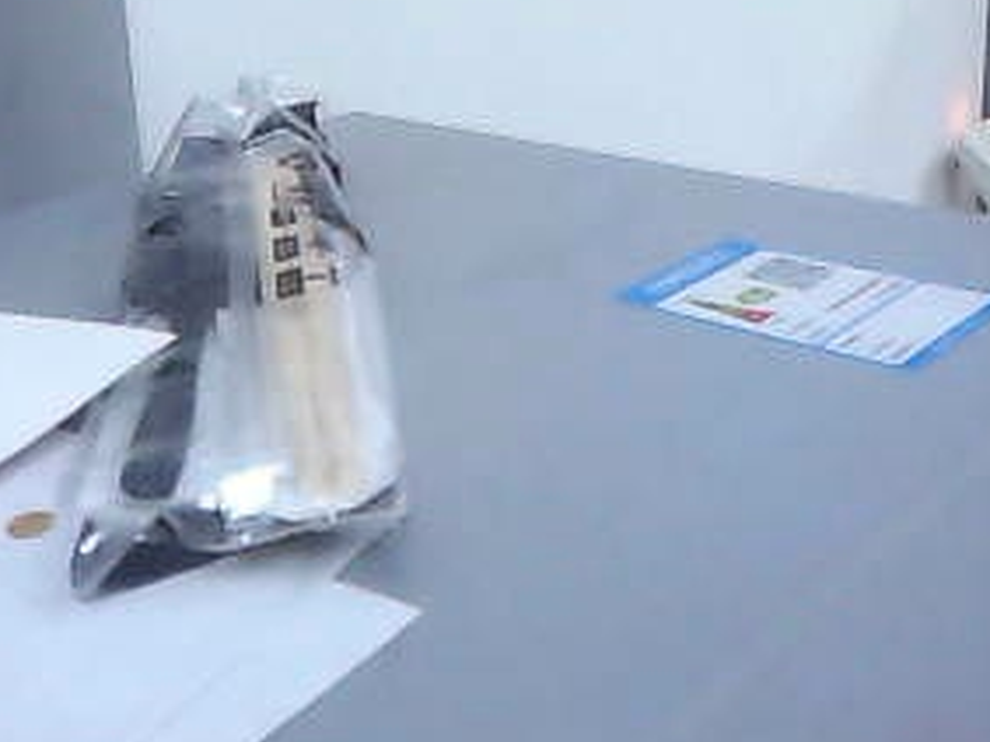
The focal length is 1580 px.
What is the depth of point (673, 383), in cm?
28.2
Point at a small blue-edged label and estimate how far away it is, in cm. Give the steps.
Position in the image: (816, 306)
Edges: (662, 274), (968, 335)
Apparent span = sqrt((968 - 662)^2 + (335 - 274)^2) = 312 px
True span ≈ 6.4 cm
Distance from the camera = focal length * true span / apparent span = 1580 * 6.4 / 312 = 32.4 cm
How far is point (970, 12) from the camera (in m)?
0.934
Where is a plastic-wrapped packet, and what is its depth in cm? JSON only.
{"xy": [239, 344], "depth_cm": 27.6}
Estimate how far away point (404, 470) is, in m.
0.252
